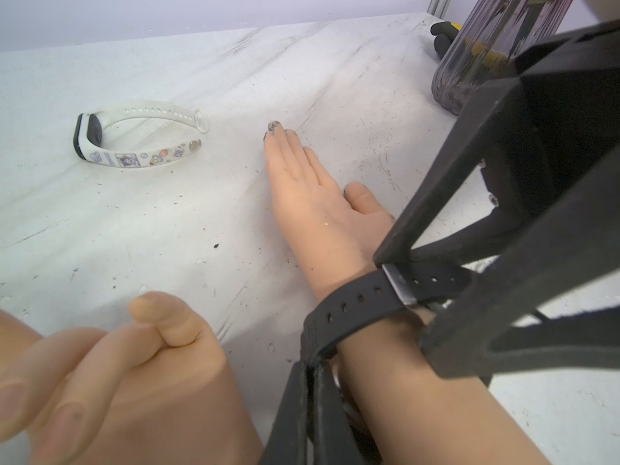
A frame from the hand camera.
Looking at the spot at (313, 116) and the strap at (353, 306), the camera sits closer to the strap at (353, 306).
The estimated depth of the spot at (328, 68) from the camera is 35.7cm.
Depth-wise, of the spot at (260, 294) and the spot at (505, 109), the nearer is the spot at (505, 109).
Measured from the camera, the spot at (216, 370) is 11.3cm away.
